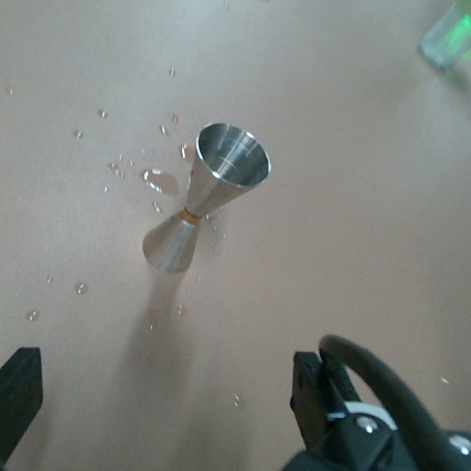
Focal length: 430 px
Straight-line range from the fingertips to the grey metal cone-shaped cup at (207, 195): 12 centimetres.
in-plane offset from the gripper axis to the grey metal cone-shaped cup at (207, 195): Right 2 centimetres and up 6 centimetres.
